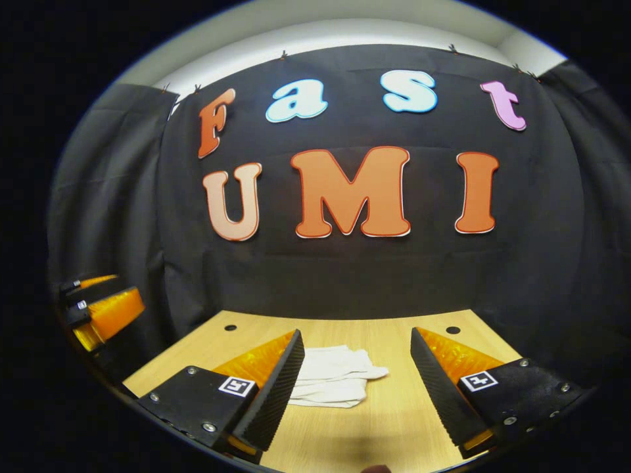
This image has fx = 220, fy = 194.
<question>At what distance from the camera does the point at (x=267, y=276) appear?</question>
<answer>About 74.0 centimeters.</answer>
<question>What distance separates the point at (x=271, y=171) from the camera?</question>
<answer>About 62.9 centimeters.</answer>
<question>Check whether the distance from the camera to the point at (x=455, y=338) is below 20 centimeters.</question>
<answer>No.</answer>
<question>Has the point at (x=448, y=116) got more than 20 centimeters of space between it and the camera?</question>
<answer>Yes.</answer>
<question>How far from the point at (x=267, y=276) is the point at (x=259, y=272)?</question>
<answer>About 3.4 centimeters.</answer>
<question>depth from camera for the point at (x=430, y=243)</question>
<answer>About 59.3 centimeters.</answer>
